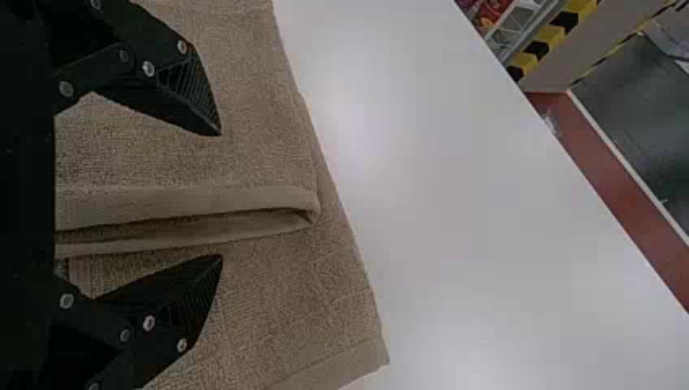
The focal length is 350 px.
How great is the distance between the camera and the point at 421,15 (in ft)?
1.650

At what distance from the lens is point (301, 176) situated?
0.234 m

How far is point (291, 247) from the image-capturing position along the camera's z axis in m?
0.223

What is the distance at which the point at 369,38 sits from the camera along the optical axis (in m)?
0.426

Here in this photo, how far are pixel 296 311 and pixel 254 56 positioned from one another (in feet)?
0.658

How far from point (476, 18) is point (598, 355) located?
5.577 ft

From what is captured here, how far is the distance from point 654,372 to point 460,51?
1.379 feet

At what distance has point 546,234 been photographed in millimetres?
362

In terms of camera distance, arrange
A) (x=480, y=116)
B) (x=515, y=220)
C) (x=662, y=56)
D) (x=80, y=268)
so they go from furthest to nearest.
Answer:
(x=662, y=56) > (x=480, y=116) > (x=515, y=220) > (x=80, y=268)

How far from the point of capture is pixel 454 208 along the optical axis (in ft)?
1.087

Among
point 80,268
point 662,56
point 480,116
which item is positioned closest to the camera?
point 80,268

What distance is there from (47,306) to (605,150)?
325.1cm

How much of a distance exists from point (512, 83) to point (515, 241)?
268 mm

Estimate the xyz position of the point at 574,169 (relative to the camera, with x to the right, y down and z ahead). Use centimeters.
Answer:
(28.6, -3.0, 44.6)

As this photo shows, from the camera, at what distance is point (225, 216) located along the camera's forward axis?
0.705 ft

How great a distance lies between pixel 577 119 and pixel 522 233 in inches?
114.72

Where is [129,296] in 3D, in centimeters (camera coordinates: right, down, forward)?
(-9.0, 4.2, 14.3)

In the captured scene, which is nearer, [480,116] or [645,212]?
[480,116]

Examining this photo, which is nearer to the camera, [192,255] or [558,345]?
[192,255]

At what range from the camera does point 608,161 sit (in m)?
2.563

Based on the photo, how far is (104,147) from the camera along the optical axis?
0.209 m

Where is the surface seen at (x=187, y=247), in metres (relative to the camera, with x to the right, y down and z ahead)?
(-0.095, 0.032, 0.207)
